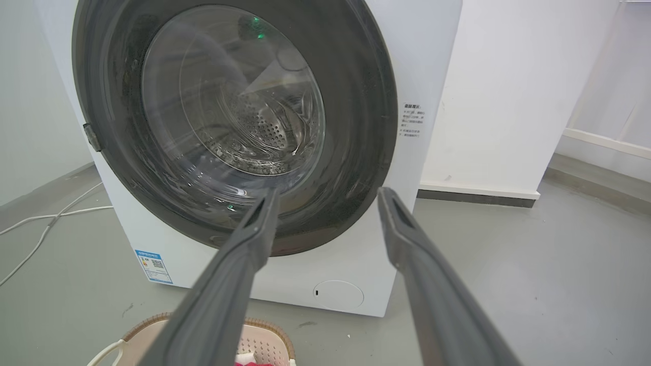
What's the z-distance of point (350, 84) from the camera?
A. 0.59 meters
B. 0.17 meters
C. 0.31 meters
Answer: C
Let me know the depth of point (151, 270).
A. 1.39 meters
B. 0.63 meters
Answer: B
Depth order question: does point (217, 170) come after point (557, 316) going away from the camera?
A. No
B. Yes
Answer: A
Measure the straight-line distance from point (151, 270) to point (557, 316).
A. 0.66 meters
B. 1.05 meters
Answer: B
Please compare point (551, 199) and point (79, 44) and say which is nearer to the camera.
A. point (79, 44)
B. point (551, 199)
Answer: A
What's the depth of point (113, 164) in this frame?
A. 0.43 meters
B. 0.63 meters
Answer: A
